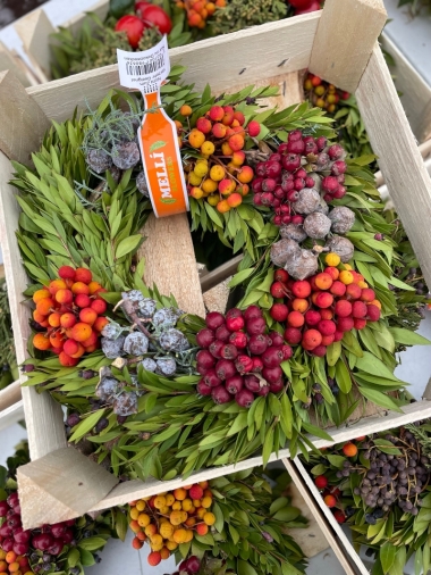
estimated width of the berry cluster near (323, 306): 7.0 cm.
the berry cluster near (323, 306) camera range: 47.9 cm.
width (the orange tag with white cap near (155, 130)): 2.8 cm.
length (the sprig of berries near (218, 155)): 7.7 cm.
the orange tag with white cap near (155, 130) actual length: 11.6 cm.
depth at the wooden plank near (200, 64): 57.7 cm.
